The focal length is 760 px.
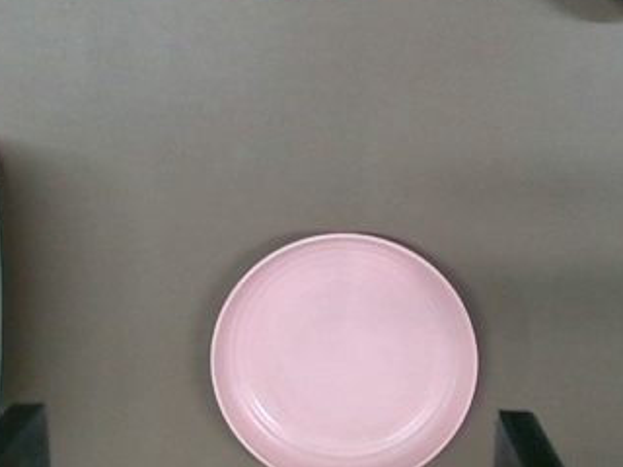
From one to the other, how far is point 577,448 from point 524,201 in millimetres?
202

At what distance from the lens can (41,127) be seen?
566 mm

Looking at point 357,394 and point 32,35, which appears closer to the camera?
point 32,35

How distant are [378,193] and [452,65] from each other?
0.111 metres

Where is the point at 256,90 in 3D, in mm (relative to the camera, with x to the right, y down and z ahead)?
(-41, -107, 557)

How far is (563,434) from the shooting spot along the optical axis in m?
0.604

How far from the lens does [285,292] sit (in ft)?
1.909

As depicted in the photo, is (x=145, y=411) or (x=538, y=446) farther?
(x=145, y=411)

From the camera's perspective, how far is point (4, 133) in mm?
567

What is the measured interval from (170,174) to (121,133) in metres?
0.048

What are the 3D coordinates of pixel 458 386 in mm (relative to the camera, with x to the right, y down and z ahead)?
(111, 114, 578)

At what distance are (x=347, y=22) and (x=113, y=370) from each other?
32.3 cm

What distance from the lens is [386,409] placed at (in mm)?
595

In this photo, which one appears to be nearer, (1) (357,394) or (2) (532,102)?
(2) (532,102)

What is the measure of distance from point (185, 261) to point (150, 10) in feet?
0.626

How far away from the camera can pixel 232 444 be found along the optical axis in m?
0.613

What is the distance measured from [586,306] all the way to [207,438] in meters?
0.313

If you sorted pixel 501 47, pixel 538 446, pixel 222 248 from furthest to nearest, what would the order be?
pixel 222 248
pixel 501 47
pixel 538 446

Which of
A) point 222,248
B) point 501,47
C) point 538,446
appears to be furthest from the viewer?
point 222,248

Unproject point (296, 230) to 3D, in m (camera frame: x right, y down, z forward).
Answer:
(-0.011, -0.003, 0.578)

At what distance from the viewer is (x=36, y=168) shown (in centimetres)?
57.2

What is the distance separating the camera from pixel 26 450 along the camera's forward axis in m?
0.146

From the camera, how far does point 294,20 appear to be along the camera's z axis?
546 millimetres
